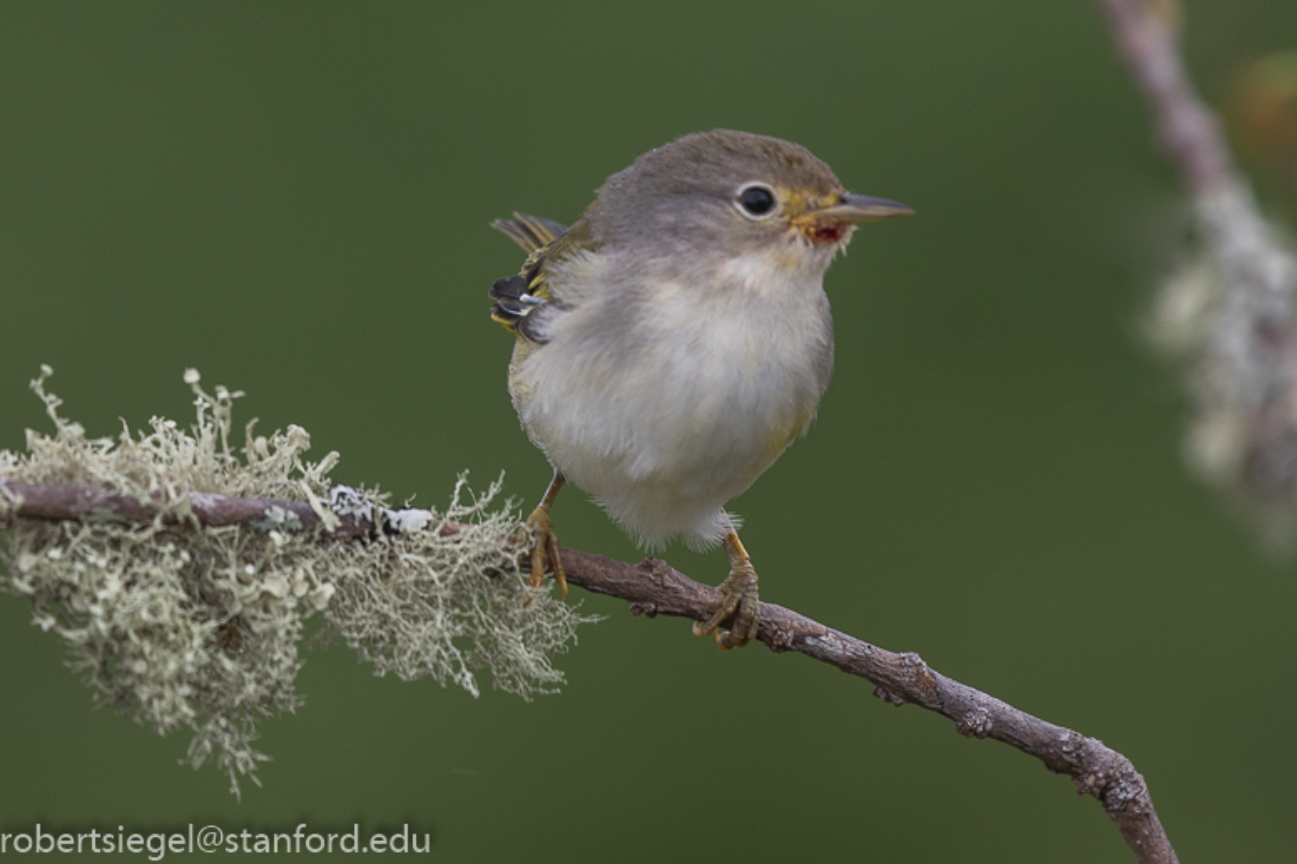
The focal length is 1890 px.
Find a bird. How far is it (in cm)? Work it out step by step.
Location: (679, 340)
Endpoints: (564, 595), (739, 134)
Apparent size = √((739 - 564)² + (595 - 134)²) = 493 px
True size ≈ 5.6 cm
Depth = focal length × true size / apparent size = 1890 × 5.6 / 493 = 21.5 cm
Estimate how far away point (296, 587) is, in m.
0.174
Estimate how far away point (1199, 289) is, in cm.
16.8
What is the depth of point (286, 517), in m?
0.176
